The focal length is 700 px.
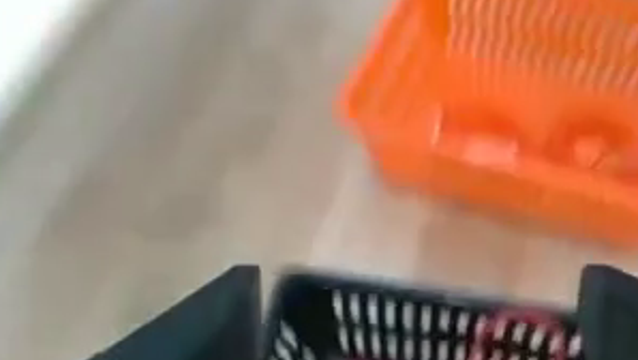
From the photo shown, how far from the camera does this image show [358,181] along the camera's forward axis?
1.169ft

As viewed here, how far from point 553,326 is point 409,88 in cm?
15.1

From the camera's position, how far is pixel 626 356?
89 mm

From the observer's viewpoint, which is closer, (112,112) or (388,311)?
(388,311)

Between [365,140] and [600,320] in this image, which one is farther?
[365,140]

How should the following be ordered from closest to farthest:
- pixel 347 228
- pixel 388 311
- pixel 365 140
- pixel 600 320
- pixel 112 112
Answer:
1. pixel 600 320
2. pixel 388 311
3. pixel 365 140
4. pixel 347 228
5. pixel 112 112

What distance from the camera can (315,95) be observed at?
0.393 m

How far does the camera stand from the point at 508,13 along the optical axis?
0.353 meters

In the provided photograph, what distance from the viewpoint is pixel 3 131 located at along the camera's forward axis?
0.207 meters

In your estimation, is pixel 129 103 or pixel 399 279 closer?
pixel 399 279

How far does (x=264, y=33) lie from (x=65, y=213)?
15.7cm

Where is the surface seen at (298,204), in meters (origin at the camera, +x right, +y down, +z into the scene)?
(-0.010, 0.012, 0.355)

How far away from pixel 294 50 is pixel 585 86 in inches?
6.62

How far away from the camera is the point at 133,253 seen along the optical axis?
1.160 feet

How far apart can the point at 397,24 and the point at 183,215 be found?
145 mm

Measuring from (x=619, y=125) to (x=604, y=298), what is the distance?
278mm

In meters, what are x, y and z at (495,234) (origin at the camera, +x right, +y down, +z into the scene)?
(0.085, 0.026, 0.328)

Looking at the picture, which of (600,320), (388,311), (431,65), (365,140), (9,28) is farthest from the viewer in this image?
(431,65)

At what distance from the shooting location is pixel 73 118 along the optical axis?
412mm

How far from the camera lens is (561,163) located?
0.339 metres

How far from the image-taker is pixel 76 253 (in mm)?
359

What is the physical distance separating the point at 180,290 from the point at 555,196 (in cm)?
17.9

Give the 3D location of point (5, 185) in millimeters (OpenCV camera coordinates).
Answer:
(-173, 3, 391)
